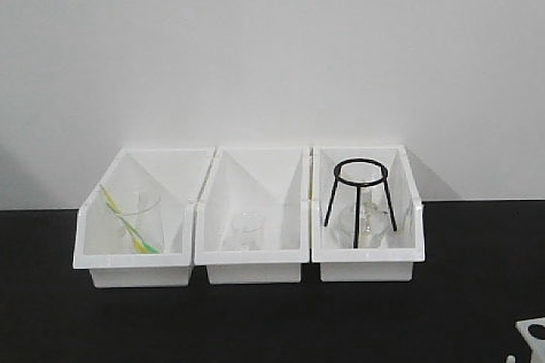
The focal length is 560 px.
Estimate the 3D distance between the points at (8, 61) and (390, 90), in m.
0.597
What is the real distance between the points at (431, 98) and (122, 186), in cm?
51.6
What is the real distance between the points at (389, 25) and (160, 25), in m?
0.351
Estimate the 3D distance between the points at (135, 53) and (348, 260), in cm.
45.6
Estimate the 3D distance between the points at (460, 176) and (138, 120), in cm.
54.9
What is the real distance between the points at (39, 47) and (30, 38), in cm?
1.8
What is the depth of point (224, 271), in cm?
78.2
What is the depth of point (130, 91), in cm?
90.2
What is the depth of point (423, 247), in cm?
76.4
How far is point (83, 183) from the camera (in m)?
0.970
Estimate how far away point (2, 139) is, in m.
0.926
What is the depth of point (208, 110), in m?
0.915
